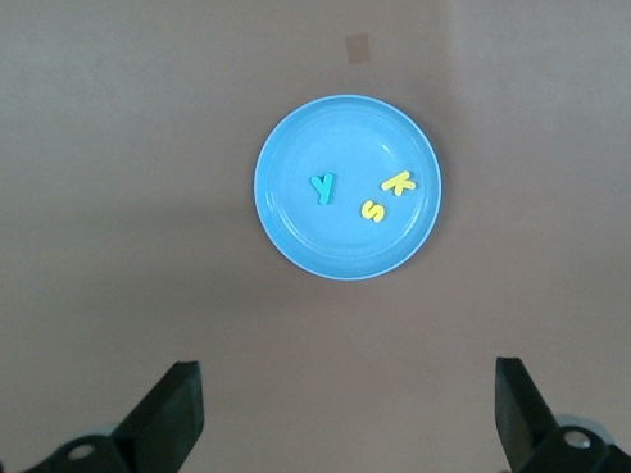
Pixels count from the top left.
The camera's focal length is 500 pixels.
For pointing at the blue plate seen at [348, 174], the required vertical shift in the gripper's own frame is up.
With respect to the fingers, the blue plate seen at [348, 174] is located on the left.
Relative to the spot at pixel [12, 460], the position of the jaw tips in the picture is higher.
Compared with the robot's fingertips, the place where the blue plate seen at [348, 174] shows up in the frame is higher.
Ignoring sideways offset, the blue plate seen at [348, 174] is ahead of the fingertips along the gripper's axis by 0.380 m.
